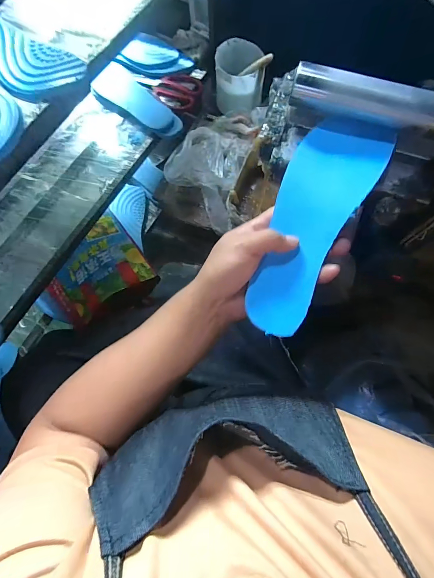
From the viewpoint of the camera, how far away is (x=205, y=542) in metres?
0.184

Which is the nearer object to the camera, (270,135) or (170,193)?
(270,135)

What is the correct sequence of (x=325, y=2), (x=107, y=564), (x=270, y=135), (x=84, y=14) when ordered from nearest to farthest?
(x=107, y=564) → (x=270, y=135) → (x=84, y=14) → (x=325, y=2)

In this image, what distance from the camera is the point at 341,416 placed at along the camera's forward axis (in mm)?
274

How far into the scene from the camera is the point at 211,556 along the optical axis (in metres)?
0.177

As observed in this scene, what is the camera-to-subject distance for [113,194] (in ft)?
1.887

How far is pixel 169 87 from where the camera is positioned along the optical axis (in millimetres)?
614

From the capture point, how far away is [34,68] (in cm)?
38.7

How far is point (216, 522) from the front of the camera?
0.193 meters

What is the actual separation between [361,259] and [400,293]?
0.135 metres

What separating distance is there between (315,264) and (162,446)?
0.700 feet

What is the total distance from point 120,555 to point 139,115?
0.658m

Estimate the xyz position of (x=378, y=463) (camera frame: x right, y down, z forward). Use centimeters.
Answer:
(11.6, 12.5, 21.5)

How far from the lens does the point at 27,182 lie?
57.7 centimetres

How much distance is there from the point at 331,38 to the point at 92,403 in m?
0.745

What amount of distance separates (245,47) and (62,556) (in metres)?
0.713

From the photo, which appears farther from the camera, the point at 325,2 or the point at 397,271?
the point at 397,271

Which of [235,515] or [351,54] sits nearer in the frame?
[235,515]

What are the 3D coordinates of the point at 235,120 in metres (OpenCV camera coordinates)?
(0.034, -0.299, 0.507)

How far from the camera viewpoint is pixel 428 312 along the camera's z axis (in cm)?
64.0

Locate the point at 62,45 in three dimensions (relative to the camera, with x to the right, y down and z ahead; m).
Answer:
(-0.221, -0.349, 0.412)

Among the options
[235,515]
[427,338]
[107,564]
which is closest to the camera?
[107,564]

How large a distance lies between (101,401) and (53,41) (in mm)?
499
